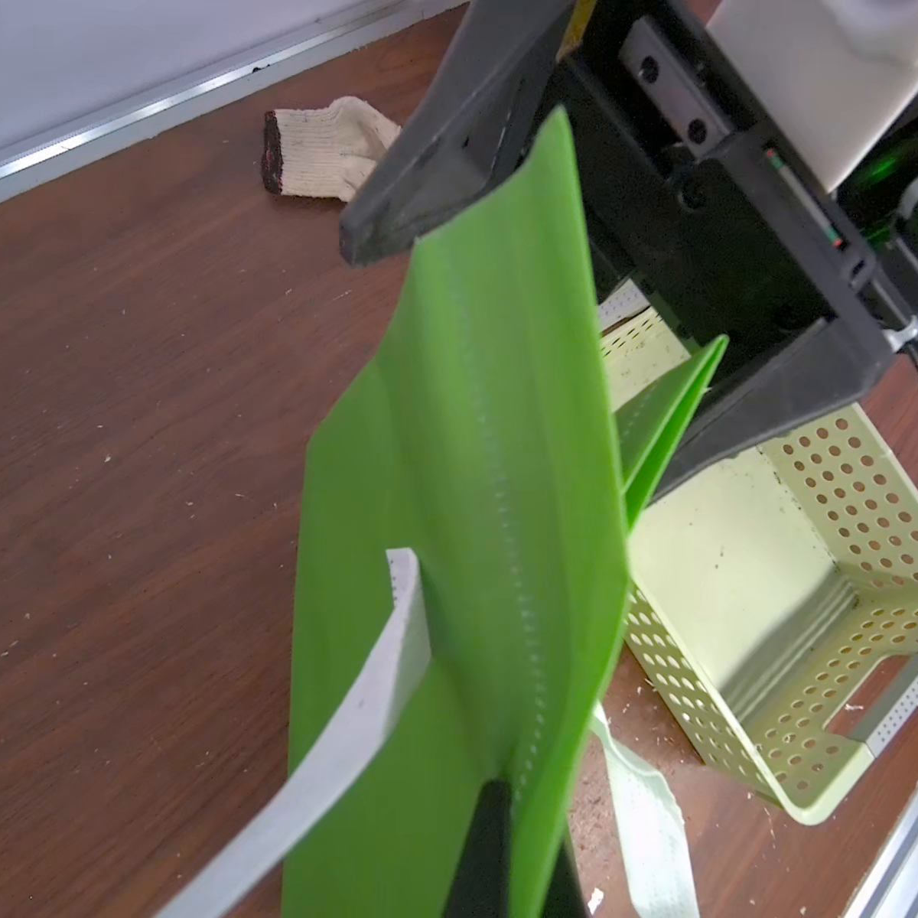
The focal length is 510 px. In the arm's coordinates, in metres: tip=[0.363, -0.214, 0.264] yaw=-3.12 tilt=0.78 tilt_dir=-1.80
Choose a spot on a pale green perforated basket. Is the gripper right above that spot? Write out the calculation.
Pale green perforated basket: pixel (876, 636)
Spot straight below the gripper: (405, 693)
Gap right in the picture ≈ 0.333 m
Gap up in the picture ≈ 0.034 m
Picture right, in the arm's axes = (cos(yaw), sin(yaw)) = (cos(-3.12), sin(-3.12)) = (-1.000, -0.022)
Picture up, in the arm's axes = (-sin(yaw), cos(yaw)) = (0.022, -1.000)
Move = gap right × picture right + gap up × picture up = 0.333 × (-1.000, -0.022) + 0.034 × (0.022, -1.000) = (-0.332, -0.041) m
New position = tip + move = (0.363, -0.214) + (-0.332, -0.041) = (0.031, -0.255) m
Distance to move = √((-0.332)² + (-0.041)²) = 0.335 m
Lined up (within 0.02 m)? 0.335 ≥ 0.02, so no
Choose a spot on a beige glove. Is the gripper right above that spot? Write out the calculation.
Beige glove: pixel (320, 155)
Spot straight below the gripper: (405, 693)
Gap right in the picture ≈ -0.081 m
Gap up in the picture ≈ 0.351 m
Picture right, in the arm's axes = (cos(yaw), sin(yaw)) = (cos(-3.12), sin(-3.12)) = (-1.000, -0.022)
Picture up, in the arm's axes = (-sin(yaw), cos(yaw)) = (0.022, -1.000)
Move = gap right × picture right + gap up × picture up = -0.081 × (-1.000, -0.022) + 0.351 × (0.022, -1.000) = (0.089, -0.349) m
New position = tip + move = (0.363, -0.214) + (0.089, -0.349) = (0.452, -0.563) m
Distance to move = √(0.089² + (-0.349)²) = 0.360 m
Lined up (within 0.02 m)? 0.360 ≥ 0.02, so no
